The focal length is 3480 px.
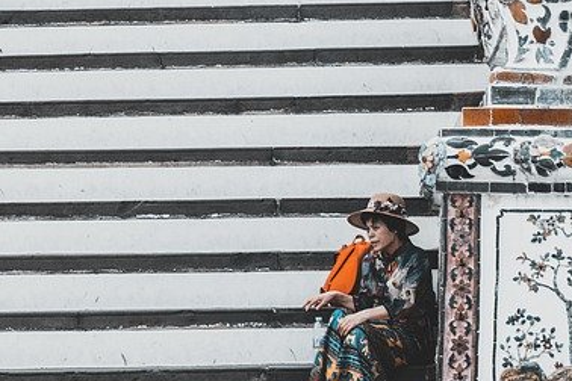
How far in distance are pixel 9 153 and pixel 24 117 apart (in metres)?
0.37

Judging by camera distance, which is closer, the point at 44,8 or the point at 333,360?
the point at 333,360

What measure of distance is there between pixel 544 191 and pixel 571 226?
170 millimetres

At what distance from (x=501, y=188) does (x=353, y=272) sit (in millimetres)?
1353

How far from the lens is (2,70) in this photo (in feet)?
52.5

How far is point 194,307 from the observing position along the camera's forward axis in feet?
47.2

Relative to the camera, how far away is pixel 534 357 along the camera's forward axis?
1261 cm

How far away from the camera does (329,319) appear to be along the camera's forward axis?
13.9 m

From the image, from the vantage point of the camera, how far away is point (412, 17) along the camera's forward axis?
1613 centimetres

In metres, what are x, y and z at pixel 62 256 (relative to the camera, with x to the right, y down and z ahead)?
(-0.94, 0.28, 14.59)

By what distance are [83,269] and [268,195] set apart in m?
0.91

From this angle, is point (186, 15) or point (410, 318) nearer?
point (410, 318)

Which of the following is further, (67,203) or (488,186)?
(67,203)

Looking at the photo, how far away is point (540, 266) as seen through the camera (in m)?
12.6

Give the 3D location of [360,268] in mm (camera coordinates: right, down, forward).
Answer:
(297, 309, 13782)

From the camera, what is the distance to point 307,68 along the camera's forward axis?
51.3ft

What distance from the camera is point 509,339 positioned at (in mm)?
12626

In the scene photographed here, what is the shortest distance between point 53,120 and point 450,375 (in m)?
3.36

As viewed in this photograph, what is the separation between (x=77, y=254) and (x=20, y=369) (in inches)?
31.8

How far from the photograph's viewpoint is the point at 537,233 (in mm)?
12638

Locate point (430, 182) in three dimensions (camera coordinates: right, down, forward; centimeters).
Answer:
(53, -3, 1267)
